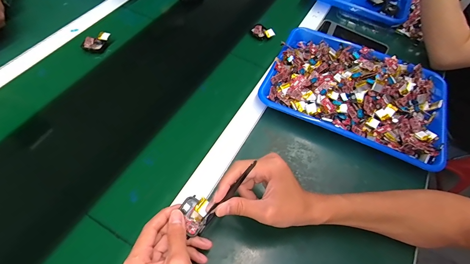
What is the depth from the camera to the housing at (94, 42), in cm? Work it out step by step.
Opposite edges: (81, 44), (108, 44)
Physical span parallel to the image plane ≈ 5.6 cm
Span in the image = 108 - 81 = 27 px
Focal length ≈ 270 px
Distance = focal length · physical span / span in the image = 270 · 5.6 / 27 = 56.0 cm
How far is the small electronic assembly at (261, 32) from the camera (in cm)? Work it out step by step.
Opposite edges: (251, 28), (273, 36)
Physical span parallel to the image plane ≈ 5.4 cm
Span in the image = √((273 - 251)² + (36 - 28)²) = 23 px
Distance = focal length · physical span / span in the image = 270 · 5.4 / 23 = 63.4 cm
